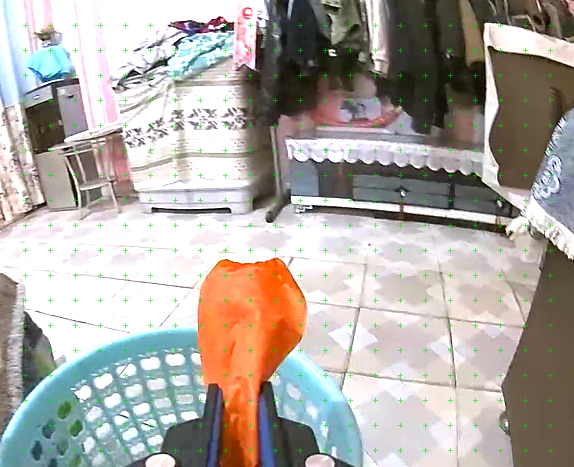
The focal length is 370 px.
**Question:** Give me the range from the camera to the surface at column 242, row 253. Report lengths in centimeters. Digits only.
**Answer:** 158

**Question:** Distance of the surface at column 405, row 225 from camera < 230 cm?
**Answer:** Yes

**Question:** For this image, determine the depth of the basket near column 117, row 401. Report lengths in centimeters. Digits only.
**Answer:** 29

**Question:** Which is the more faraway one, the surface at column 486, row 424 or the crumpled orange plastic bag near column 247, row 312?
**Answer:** surface at column 486, row 424

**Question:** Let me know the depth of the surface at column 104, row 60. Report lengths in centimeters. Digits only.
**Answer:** 230

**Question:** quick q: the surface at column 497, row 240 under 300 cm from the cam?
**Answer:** Yes

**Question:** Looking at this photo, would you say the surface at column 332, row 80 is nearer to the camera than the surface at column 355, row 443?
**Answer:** No

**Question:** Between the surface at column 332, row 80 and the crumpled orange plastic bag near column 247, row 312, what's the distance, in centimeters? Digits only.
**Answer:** 182

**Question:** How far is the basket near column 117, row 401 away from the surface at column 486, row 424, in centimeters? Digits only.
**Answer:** 82

